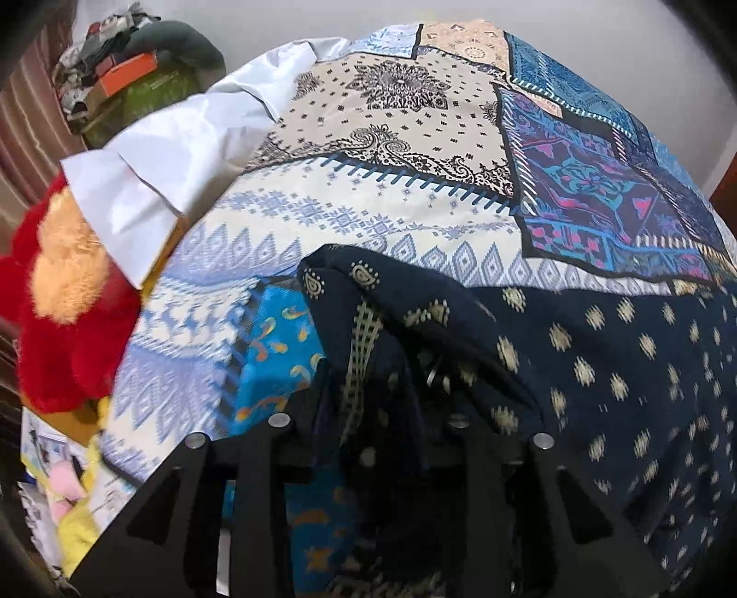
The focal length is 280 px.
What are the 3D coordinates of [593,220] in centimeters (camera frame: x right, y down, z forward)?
(17.7, -6.1, 16.5)

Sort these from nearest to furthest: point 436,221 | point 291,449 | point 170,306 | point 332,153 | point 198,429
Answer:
point 291,449 < point 198,429 < point 170,306 < point 436,221 < point 332,153

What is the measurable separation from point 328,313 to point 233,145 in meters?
0.223

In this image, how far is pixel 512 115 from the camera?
240 millimetres

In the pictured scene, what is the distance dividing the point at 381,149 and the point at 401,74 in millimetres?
140

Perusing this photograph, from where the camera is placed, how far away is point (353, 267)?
11.0 cm

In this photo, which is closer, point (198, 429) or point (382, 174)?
point (198, 429)

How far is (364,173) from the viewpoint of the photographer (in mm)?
185

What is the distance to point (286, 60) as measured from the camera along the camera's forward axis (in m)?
0.305

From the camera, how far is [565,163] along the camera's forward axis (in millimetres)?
229

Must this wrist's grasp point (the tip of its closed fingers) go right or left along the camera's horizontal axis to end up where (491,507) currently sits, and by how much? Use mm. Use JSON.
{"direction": "right", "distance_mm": 27}

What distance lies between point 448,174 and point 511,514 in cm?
20.3

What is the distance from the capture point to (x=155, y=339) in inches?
4.75

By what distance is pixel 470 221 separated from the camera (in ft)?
0.550

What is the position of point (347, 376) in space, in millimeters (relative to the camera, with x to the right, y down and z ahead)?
(-8, 30, 101)

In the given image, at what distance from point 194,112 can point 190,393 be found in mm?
309

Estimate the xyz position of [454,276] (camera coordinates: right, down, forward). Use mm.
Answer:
(46, -11, 148)

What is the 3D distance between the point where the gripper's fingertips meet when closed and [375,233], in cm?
7.8

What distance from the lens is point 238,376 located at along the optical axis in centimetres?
10.9

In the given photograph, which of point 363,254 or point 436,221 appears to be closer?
point 363,254

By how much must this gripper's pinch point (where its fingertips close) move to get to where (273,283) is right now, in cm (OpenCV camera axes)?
(-4.7, -4.1, 0.2)

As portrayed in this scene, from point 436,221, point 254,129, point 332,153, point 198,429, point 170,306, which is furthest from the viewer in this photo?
point 254,129

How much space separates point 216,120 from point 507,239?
0.304 meters

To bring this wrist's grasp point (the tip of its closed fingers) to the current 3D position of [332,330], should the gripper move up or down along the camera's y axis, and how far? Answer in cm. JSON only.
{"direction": "up", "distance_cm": 2.1}

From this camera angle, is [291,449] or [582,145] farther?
[582,145]

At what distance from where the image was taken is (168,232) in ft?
0.604

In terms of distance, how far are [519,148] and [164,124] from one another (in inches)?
14.90
